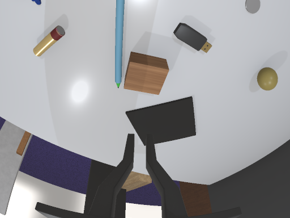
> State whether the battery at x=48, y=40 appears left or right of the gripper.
left
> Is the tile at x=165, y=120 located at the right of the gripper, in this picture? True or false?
true
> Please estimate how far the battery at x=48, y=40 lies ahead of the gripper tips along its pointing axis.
7.4cm
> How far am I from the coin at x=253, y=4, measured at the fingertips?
20.1cm
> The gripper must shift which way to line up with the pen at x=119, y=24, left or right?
left
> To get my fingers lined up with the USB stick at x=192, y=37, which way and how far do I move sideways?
right 5.7cm
